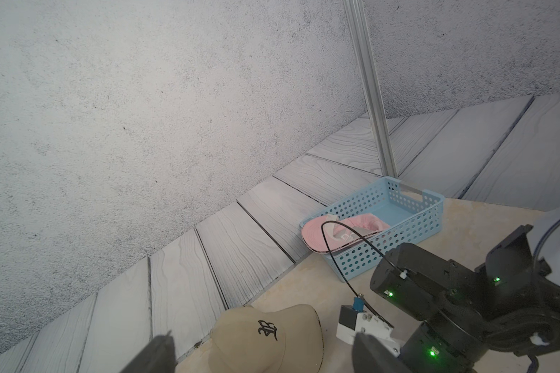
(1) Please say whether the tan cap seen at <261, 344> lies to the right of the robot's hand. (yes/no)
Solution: Yes.
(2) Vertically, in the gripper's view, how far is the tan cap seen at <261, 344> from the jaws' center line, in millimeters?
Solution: About 314 mm down.
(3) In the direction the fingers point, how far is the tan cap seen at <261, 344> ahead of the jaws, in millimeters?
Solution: Approximately 216 mm.
